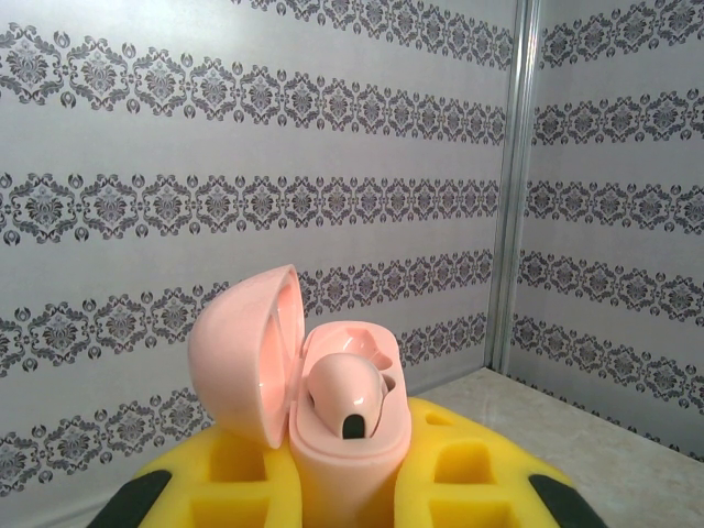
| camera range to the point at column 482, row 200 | 83 cm. |
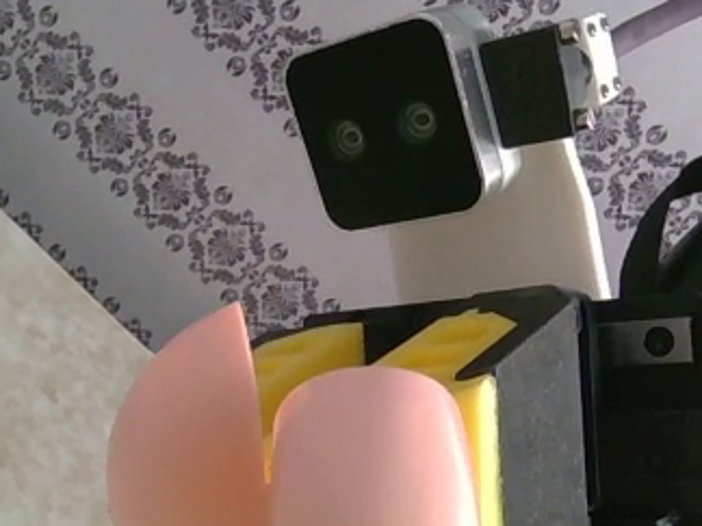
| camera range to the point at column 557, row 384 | 14 cm. |
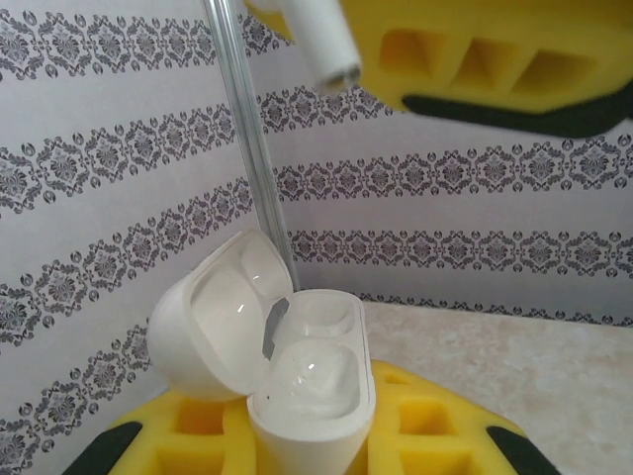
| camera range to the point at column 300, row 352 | 7 cm. |
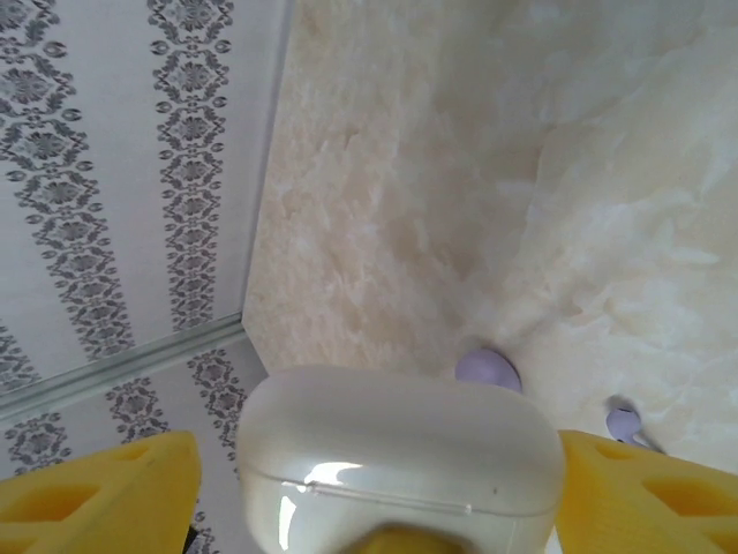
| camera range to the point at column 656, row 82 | 18 cm. |
